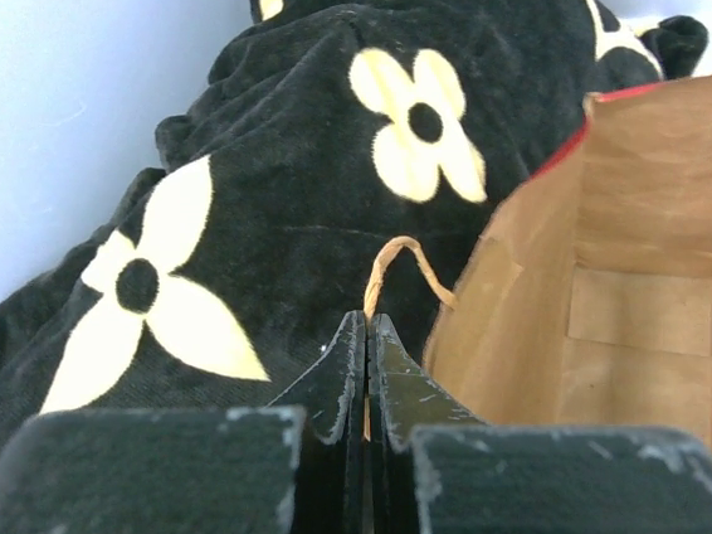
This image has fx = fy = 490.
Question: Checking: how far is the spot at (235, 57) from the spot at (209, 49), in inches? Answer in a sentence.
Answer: The spot at (209, 49) lies at a distance from the spot at (235, 57) of about 5.3 inches.

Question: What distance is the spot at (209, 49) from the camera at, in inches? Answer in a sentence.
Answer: The spot at (209, 49) is at a depth of 18.4 inches.

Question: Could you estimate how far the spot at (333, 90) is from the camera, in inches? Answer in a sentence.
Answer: Relative to the camera, the spot at (333, 90) sits at a depth of 11.5 inches.

